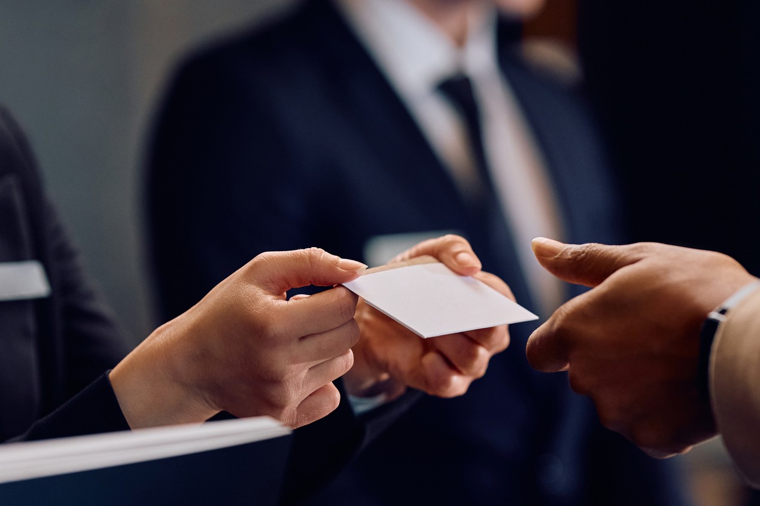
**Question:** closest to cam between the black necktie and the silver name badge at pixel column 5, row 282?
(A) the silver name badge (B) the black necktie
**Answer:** A

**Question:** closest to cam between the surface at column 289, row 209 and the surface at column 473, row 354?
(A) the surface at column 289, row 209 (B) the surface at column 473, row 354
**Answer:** B

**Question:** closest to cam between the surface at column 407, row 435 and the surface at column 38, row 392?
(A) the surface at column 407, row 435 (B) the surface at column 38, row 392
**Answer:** B

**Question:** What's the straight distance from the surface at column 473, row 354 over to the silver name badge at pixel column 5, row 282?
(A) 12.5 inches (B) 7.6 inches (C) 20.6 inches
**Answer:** A

